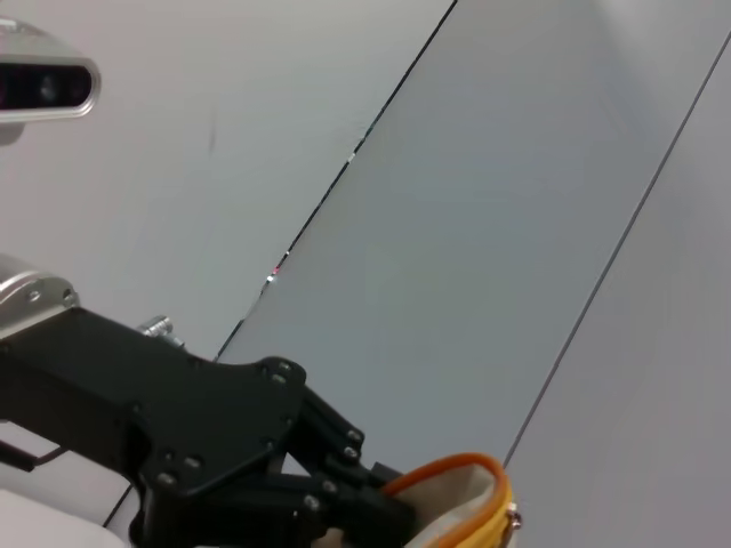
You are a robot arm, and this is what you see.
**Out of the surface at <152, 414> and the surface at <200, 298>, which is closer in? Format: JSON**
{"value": "surface at <152, 414>"}

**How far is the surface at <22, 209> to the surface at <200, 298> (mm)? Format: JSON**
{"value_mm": 216}

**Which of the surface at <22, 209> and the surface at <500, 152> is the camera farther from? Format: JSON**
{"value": "surface at <500, 152>"}

